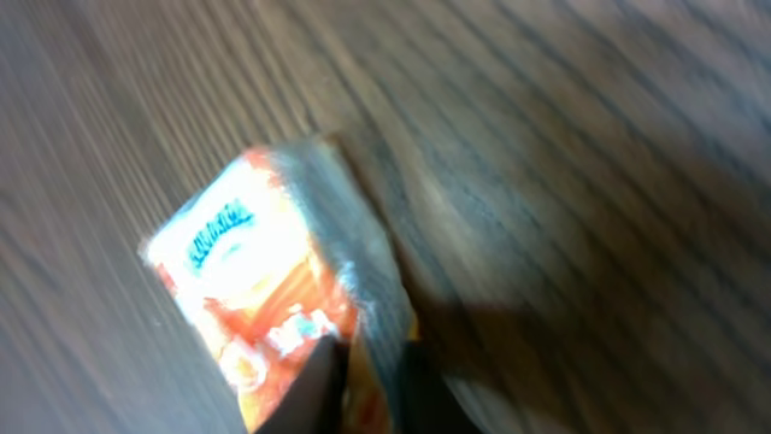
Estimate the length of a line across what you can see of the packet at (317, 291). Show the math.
Physical size ≈ 5.2 cm
Edge pixels: (212, 355), (390, 248)
Apparent size = √((390 − 212)² + (355 − 248)²) = 208 px
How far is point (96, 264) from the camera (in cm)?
15.4
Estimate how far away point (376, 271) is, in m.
0.088
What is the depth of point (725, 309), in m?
0.076
